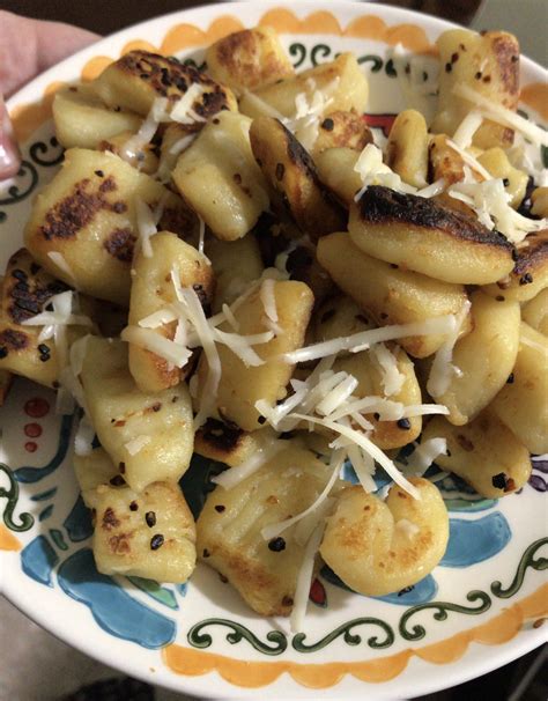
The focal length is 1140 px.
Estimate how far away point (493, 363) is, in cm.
28.6
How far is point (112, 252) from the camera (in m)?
0.298
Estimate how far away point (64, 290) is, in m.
0.307
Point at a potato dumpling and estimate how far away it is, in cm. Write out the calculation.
Pixel: (97, 221)
Opposite edges: (45, 267), (148, 176)
Span in the image = sqrt((148 - 45)**2 + (267 - 176)**2) = 137 px
True span ~ 3.6 cm
Depth = focal length * true span / span in the image = 1140 * 3.6 / 137 = 30.0 cm
